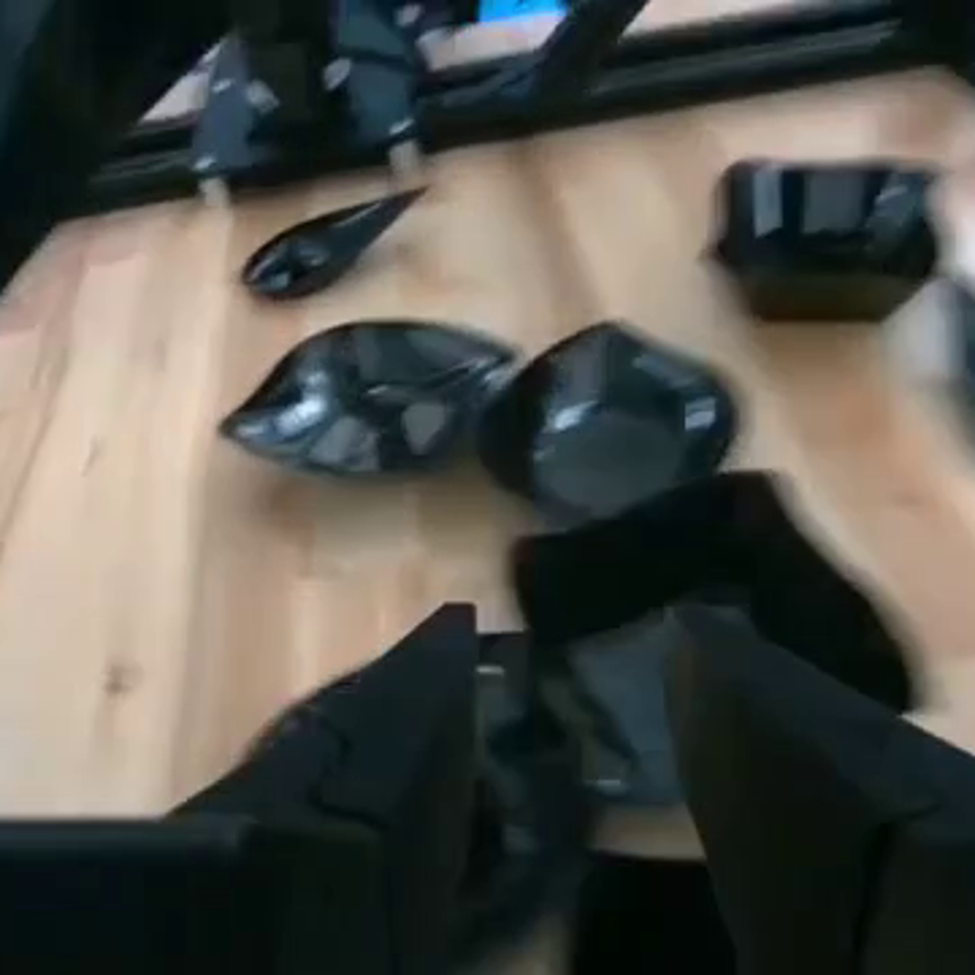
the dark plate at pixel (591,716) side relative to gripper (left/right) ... right
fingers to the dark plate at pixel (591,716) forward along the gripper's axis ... 11.0 centimeters
